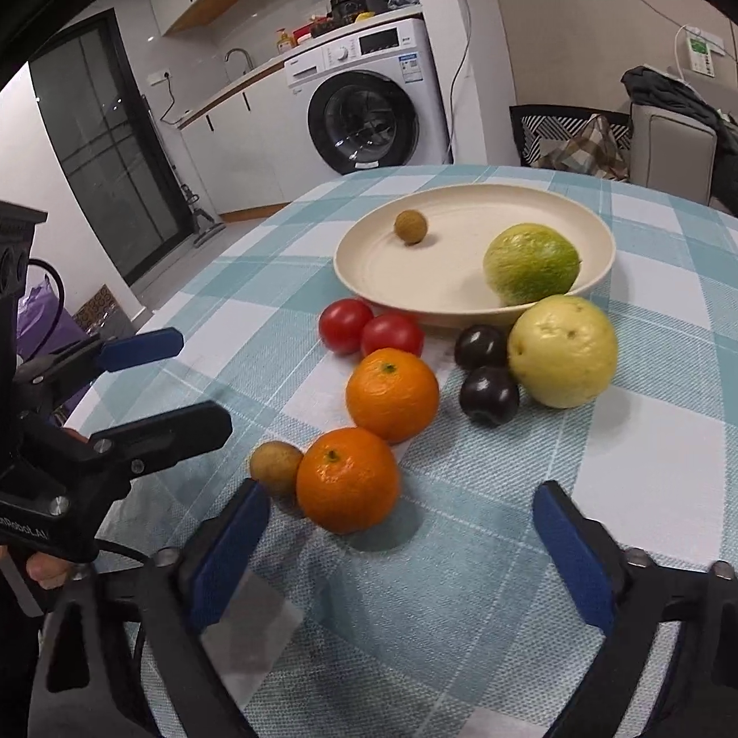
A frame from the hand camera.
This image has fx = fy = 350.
After a horizontal flip of the picture, would the orange at pixel x=348, y=477 sit further to the left or right than the green-yellow fruit at pixel x=562, y=344?
right
If the green-yellow fruit at pixel x=562, y=344 and the orange at pixel x=348, y=477 traded places, would the green-yellow fruit at pixel x=562, y=344 end up to the right or left of the orange at pixel x=348, y=477?
left
